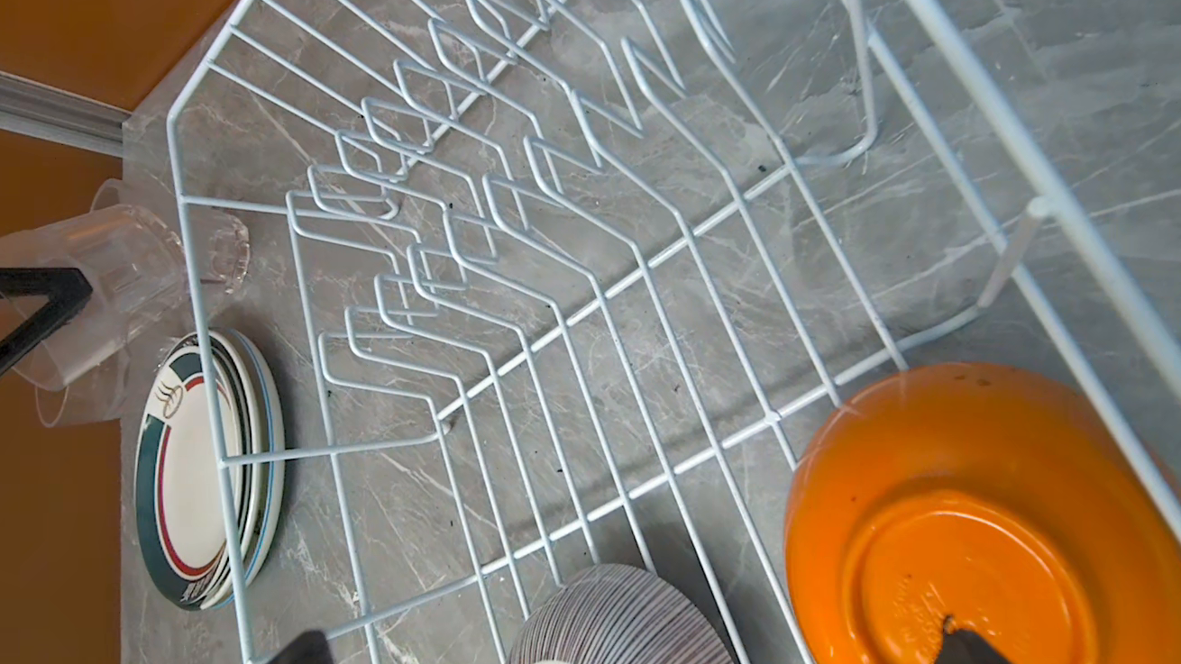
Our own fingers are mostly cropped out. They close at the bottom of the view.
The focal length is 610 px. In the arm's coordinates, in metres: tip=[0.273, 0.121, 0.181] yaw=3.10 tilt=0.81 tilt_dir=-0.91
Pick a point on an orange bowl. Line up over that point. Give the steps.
Orange bowl: at (970, 506)
Going straight down, the gripper lands at: (815, 539)
Error right in the picture: about 0.041 m
Error up in the picture: about 0.014 m
Picture right, in the arm's axes = (cos(yaw), sin(yaw)) = (cos(3.10), sin(3.10)) = (-0.999, 0.042)
Picture up, in the arm's axes = (-sin(yaw), cos(yaw)) = (-0.042, -0.999)
Move = error right * picture right + error up * picture up = 0.041 * (-0.999, 0.042) + 0.014 * (-0.042, -0.999) = (-0.042, -0.012) m
Target = tip + move = (0.273, 0.121) + (-0.042, -0.012) = (0.231, 0.109) m
Distance to move = sqrt((-0.042)^2 + (-0.012)^2) = 0.044 m
Lined up to begin with (within 0.02 m)? 0.044 >= 0.02, so no
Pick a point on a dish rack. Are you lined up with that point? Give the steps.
Dish rack: at (567, 229)
Going straight down, the gripper lands at: (815, 539)
Error right in the picture: about -0.151 m
Error up in the picture: about 0.123 m
Picture right, in the arm's axes = (cos(yaw), sin(yaw)) = (cos(3.10), sin(3.10)) = (-0.999, 0.042)
Picture up, in the arm's axes = (-sin(yaw), cos(yaw)) = (-0.042, -0.999)
Move = error right * picture right + error up * picture up = -0.151 * (-0.999, 0.042) + 0.123 * (-0.042, -0.999) = (0.146, -0.129) m
Target = tip + move = (0.273, 0.121) + (0.146, -0.129) = (0.419, -0.008) m
Distance to move = sqrt(0.146^2 + (-0.129)^2) = 0.195 m
Lined up (within 0.02 m)? 0.195 >= 0.02, so no
